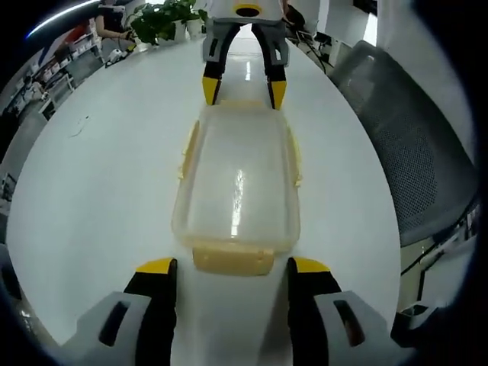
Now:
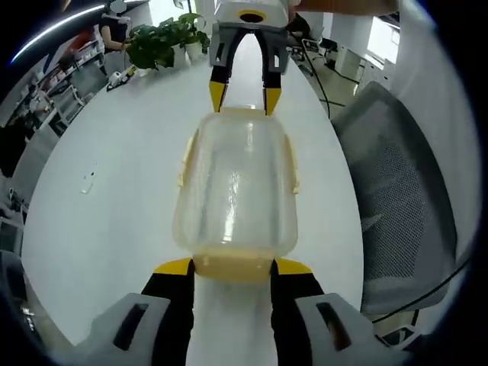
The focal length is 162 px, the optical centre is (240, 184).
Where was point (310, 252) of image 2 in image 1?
[330, 156]
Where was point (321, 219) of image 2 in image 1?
[332, 130]
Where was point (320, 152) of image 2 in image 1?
[319, 89]
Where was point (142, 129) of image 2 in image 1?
[143, 78]
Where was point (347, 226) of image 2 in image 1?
[360, 142]
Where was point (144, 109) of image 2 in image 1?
[145, 67]
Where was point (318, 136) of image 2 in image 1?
[315, 80]
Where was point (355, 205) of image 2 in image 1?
[362, 129]
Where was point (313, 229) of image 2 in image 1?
[326, 137]
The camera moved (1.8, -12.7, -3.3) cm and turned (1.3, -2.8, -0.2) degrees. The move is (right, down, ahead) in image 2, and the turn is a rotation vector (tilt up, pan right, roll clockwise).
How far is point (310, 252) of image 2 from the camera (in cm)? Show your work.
In image 1: (330, 156)
Lens distortion: too large to triangulate
Estimated depth ≈ 20.3 cm
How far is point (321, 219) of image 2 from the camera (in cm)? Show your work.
In image 1: (332, 130)
Lens distortion: too large to triangulate
Estimated depth ≈ 22.6 cm
